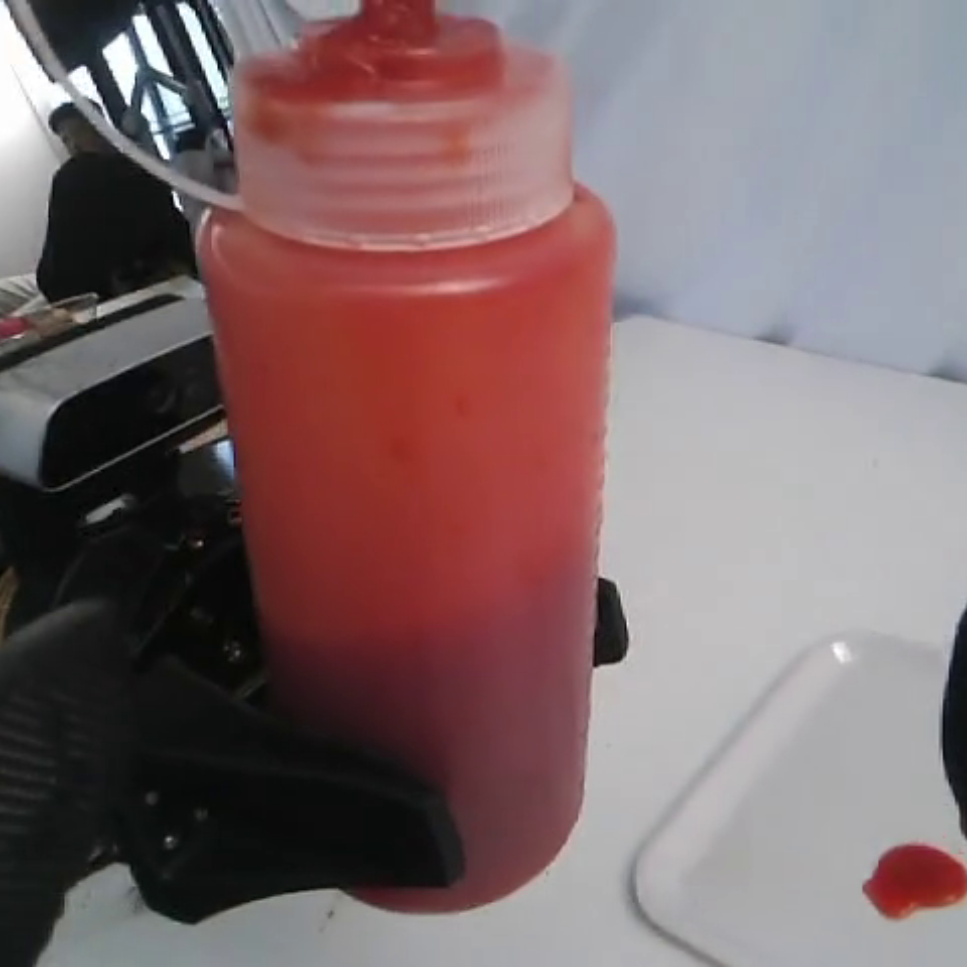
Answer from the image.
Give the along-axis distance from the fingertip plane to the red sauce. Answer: 0.21 m
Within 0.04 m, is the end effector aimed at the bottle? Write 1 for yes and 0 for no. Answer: 1
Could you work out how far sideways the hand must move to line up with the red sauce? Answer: 0.16 m to the right
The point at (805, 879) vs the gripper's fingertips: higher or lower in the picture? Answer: lower
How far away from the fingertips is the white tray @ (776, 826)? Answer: 0.36 m
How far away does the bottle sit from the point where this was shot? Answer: 0.15 m
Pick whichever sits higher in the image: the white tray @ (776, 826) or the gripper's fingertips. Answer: the gripper's fingertips
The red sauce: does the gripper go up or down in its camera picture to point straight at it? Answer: down
